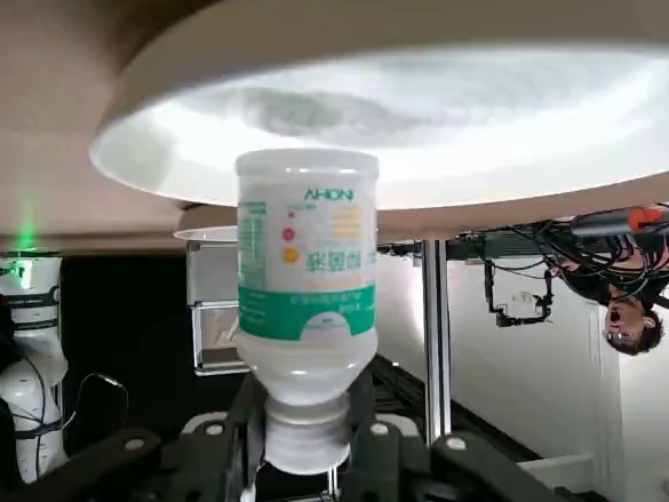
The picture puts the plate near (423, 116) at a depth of 147 millimeters.
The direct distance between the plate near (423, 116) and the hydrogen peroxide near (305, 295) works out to 73 millimeters.
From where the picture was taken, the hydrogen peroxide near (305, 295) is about 122 millimeters away.
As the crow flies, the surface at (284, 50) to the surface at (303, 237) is 58 millimeters.
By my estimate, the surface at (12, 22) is 86 millimeters from the camera.
